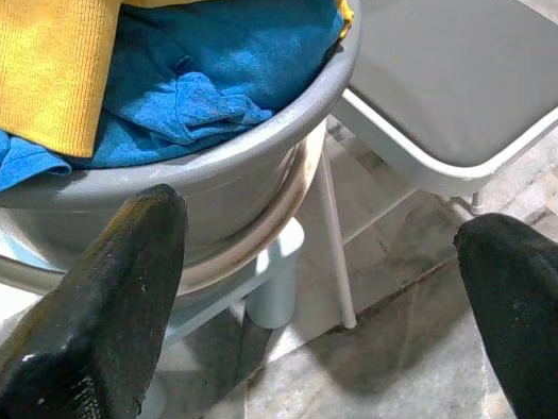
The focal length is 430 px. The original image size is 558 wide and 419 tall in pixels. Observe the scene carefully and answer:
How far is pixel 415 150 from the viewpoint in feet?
1.56

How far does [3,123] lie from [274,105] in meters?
0.13

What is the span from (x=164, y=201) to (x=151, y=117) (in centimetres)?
10.9

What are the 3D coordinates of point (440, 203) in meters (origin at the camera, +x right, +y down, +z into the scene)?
(0.374, -0.015, 0.967)

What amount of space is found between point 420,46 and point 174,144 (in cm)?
48.4

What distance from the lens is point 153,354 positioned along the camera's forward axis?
0.267ft

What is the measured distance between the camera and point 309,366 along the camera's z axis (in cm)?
75.9

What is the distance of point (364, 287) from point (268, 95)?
681 millimetres

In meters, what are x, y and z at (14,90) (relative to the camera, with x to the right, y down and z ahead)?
(-0.107, -0.048, 0.172)

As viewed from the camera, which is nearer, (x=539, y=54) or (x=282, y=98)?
(x=282, y=98)

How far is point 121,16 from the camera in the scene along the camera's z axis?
192 millimetres

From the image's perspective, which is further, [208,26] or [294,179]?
[294,179]

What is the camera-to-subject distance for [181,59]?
201 mm

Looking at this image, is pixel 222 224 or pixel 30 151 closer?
pixel 30 151

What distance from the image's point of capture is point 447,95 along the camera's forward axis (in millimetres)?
525

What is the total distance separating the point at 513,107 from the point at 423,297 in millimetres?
446

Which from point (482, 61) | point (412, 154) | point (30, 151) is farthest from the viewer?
point (482, 61)

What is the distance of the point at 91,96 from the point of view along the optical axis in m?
0.18

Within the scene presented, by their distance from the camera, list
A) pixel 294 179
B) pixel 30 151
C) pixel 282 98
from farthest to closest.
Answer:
pixel 294 179
pixel 282 98
pixel 30 151

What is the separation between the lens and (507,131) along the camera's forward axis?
502 mm

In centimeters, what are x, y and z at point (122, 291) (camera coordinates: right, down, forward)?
(-2.4, 1.3, 6.6)

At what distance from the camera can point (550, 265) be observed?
7.2cm

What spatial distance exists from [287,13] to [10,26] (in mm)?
124
